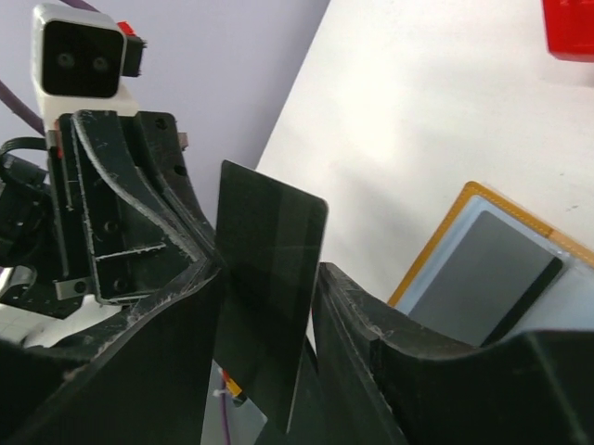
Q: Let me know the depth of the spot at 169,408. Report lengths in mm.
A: roughly 77 millimeters
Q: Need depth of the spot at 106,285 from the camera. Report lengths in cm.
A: roughly 19.1 centimeters
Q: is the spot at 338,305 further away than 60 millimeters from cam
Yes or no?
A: yes
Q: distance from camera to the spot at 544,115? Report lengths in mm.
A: roughly 221 millimeters
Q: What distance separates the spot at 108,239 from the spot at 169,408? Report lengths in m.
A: roughly 0.138 meters
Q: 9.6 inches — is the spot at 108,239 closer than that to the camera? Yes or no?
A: yes
